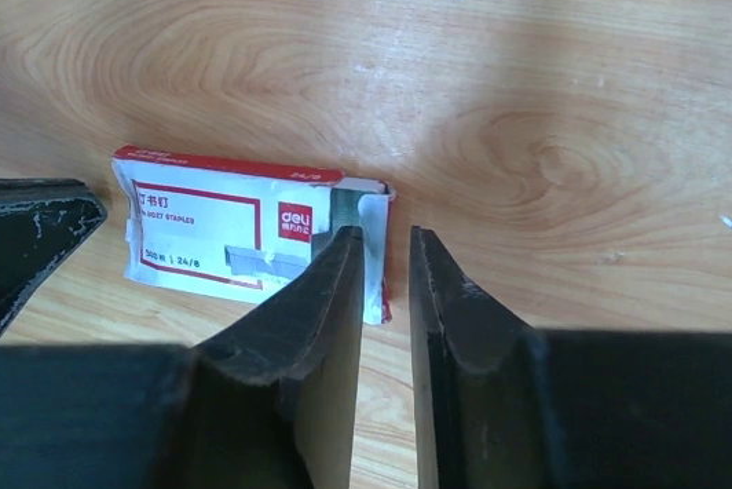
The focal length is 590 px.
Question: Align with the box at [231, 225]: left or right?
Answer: Left.

